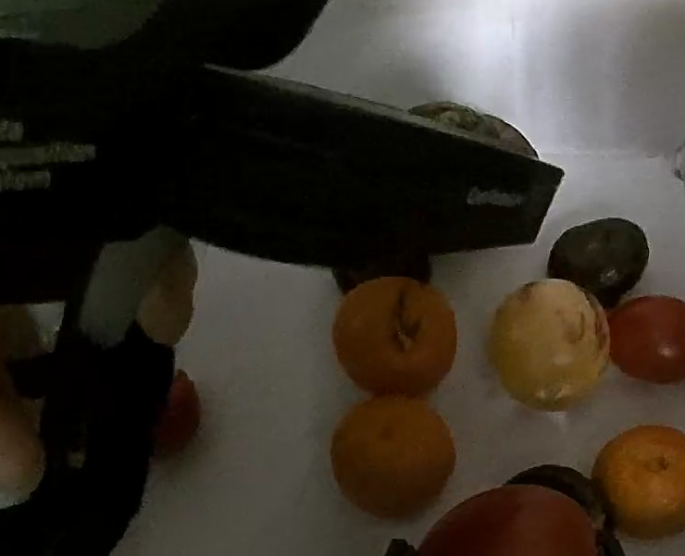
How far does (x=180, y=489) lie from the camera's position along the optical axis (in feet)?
0.71

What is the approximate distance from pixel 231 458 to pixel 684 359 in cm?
17.6

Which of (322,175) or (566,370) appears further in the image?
(566,370)

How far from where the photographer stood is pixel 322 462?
206 millimetres

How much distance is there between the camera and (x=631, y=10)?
199 mm

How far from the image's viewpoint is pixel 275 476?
20.8 centimetres

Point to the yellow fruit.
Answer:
[550, 345]

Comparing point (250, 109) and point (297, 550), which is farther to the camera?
point (297, 550)

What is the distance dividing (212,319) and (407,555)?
17.4 cm

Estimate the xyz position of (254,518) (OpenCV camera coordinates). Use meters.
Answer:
(-0.037, 0.087, 0.201)

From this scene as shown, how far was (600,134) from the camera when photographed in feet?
0.84

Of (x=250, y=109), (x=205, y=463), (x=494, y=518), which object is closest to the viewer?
(x=250, y=109)

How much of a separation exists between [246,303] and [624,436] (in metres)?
0.17

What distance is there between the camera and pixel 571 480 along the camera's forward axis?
154 millimetres

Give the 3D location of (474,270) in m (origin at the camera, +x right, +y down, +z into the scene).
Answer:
(0.055, -0.004, 0.238)

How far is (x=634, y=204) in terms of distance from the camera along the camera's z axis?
0.24 m

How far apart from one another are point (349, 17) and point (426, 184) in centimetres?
18.9

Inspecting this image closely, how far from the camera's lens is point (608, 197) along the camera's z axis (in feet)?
0.81
